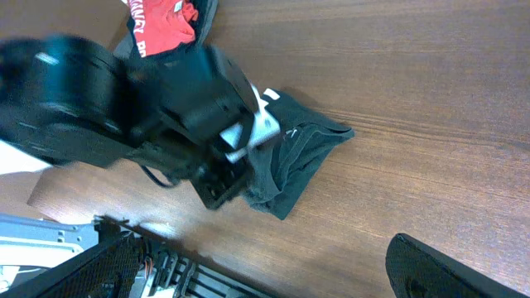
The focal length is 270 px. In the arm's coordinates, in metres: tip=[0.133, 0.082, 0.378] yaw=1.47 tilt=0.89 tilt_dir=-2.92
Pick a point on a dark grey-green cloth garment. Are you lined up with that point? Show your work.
Dark grey-green cloth garment: pixel (286, 164)
Where the gripper would land if lowered straight down: (354, 258)
Error right in the image ~ -0.100 m
Error up in the image ~ 0.164 m
Image right, in the arm's axes = (cos(yaw), sin(yaw)) = (cos(1.47), sin(1.47)) = (0.101, 0.995)
Image up, in the arm's axes = (-sin(yaw), cos(yaw)) = (-0.995, 0.101)
Move = error right * image right + error up * image up = -0.100 * (0.101, 0.995) + 0.164 * (-0.995, 0.101) = (-0.173, -0.083) m
Goal = tip + move = (0.133, 0.082) + (-0.173, -0.083) = (-0.040, -0.001) m
Distance to move = sqrt((-0.173)**2 + (-0.083)**2) = 0.192 m
Lined up (within 0.02 m)? 0.192 >= 0.02, so no
